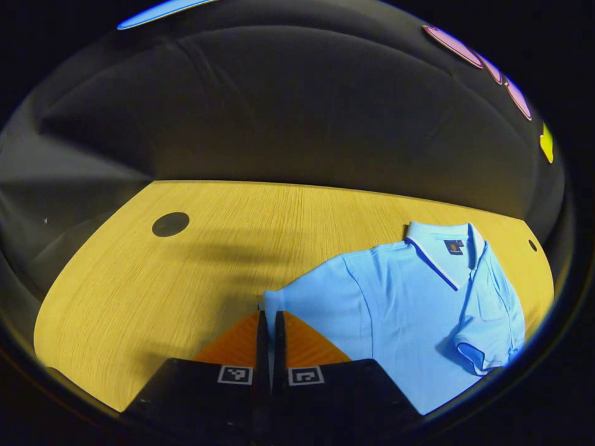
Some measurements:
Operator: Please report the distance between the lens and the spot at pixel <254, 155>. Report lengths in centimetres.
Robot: 26.1 centimetres.
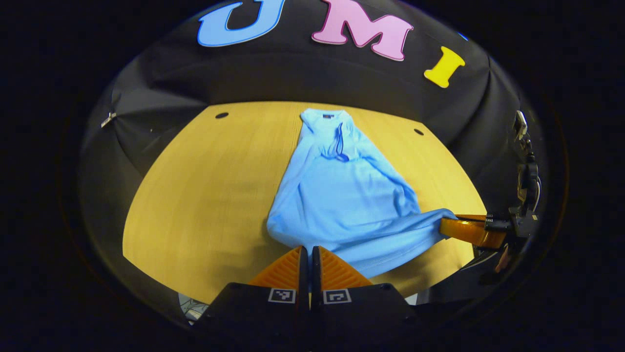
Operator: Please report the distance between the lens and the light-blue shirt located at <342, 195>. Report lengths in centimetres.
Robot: 28.6 centimetres.
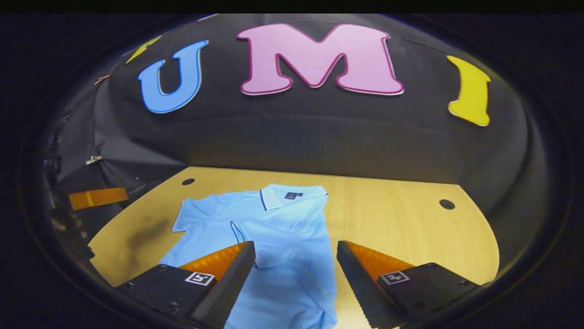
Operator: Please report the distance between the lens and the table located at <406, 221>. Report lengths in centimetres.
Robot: 33.9 centimetres.
